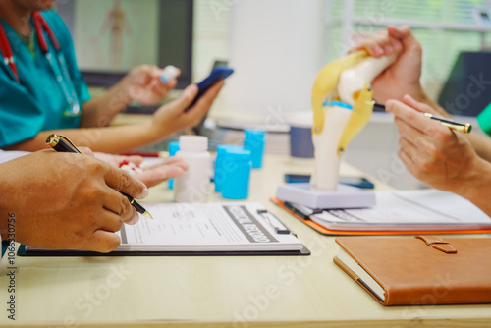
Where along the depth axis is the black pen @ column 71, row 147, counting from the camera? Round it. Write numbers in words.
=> Seventy-three centimetres
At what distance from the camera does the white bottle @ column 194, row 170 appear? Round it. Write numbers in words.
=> Ninety-three centimetres
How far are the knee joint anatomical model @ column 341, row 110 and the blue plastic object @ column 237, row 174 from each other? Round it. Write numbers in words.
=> Seventeen centimetres
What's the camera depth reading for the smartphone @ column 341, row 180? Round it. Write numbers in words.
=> One hundred twelve centimetres
